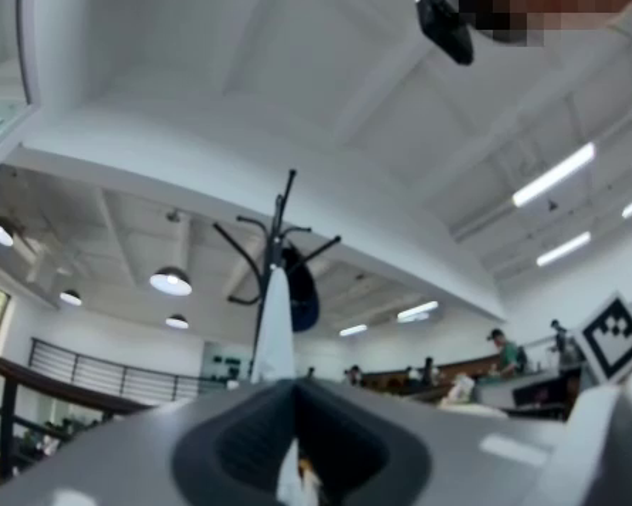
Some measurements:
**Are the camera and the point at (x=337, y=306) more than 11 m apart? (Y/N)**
N

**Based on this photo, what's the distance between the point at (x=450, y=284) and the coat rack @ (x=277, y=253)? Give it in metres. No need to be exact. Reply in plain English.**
A string stretched from the point at (x=450, y=284) to the coat rack @ (x=277, y=253) would measure 2.8 m.

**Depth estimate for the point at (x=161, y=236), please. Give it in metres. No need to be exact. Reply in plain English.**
The z-distance from the camera to the point at (x=161, y=236) is 3.6 m.

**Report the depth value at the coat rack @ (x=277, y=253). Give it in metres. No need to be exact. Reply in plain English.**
The coat rack @ (x=277, y=253) sits 0.6 m from the camera.

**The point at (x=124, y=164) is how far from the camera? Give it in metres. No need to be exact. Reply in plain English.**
From the look of it, the point at (x=124, y=164) is 1.0 m from the camera.

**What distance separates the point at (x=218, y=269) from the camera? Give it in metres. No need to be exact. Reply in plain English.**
From the viewpoint of this photo, the point at (x=218, y=269) is 4.8 m away.

